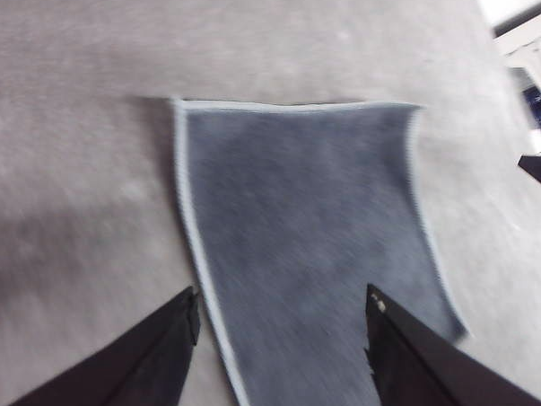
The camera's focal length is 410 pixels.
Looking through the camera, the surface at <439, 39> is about 0.570 m away.
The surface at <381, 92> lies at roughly 0.408 m from the camera.
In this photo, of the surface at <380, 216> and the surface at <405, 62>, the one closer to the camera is the surface at <380, 216>.
